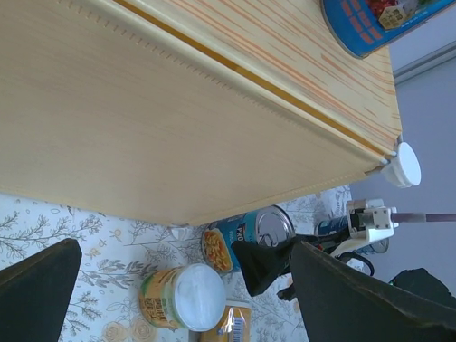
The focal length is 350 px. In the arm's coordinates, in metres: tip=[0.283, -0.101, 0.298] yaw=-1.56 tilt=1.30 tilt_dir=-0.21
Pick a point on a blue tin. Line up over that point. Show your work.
Blue tin: at (369, 14)
Where the gripper would land: (13, 294)
Error right in the picture ≈ 0.124 m
Error up in the picture ≈ 0.174 m
Picture right, in the arm's axes = (cos(yaw), sin(yaw)) = (cos(-1.56), sin(-1.56)) = (0.011, -1.000)
Picture up, in the arm's axes = (-sin(yaw), cos(yaw)) = (1.000, 0.011)
Move = error right × picture right + error up × picture up = 0.124 × (0.011, -1.000) + 0.174 × (1.000, 0.011) = (0.175, -0.122) m
New position = tip + move = (0.283, -0.101) + (0.175, -0.122) = (0.458, -0.223) m
Length of the move = √(0.175² + (-0.122)²) = 0.213 m
Lined up before moving (within 0.02 m)? 0.213 ≥ 0.02, so no
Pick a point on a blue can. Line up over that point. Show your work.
Blue can: at (266, 226)
Where the gripper would land: (13, 294)
Error right in the picture ≈ 0.275 m
Error up in the picture ≈ 0.097 m
Picture right, in the arm's axes = (cos(yaw), sin(yaw)) = (cos(-1.56), sin(-1.56)) = (0.011, -1.000)
Picture up, in the arm's axes = (-sin(yaw), cos(yaw)) = (1.000, 0.011)
Move = error right × picture right + error up × picture up = 0.275 × (0.011, -1.000) + 0.097 × (1.000, 0.011) = (0.100, -0.274) m
New position = tip + move = (0.283, -0.101) + (0.100, -0.274) = (0.383, -0.375) m
Length of the move = √(0.100² + (-0.274)²) = 0.292 m
Lined up before moving (within 0.02 m)? 0.292 ≥ 0.02, so no
